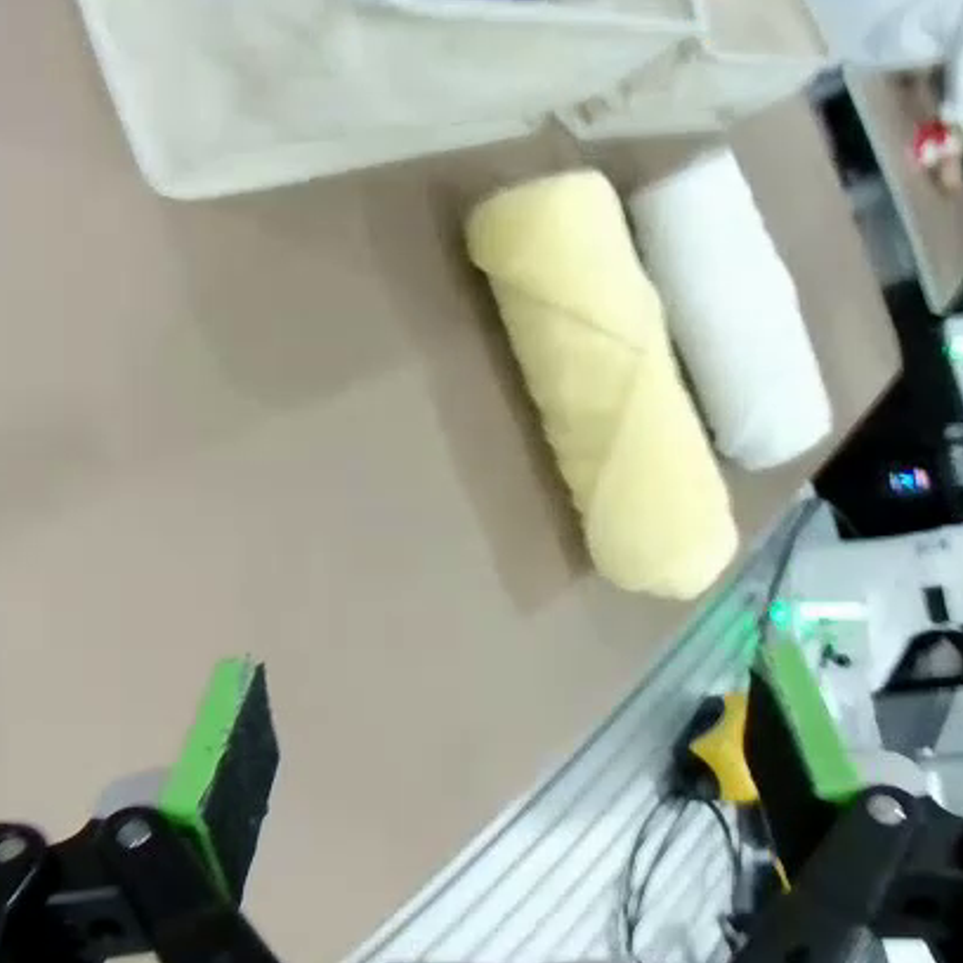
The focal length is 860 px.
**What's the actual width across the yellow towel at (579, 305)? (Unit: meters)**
0.072 meters

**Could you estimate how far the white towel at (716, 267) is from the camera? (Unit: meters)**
0.531 meters

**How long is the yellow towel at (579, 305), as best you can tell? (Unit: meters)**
0.220 meters

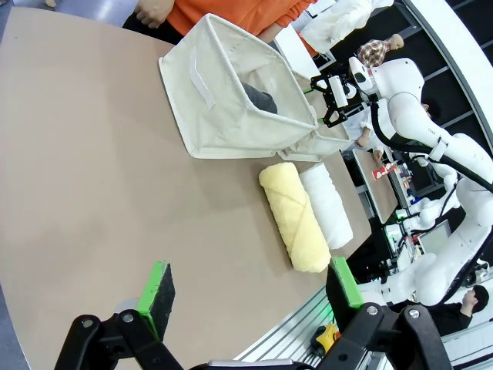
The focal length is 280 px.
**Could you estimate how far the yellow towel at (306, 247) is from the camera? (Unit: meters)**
0.509 meters

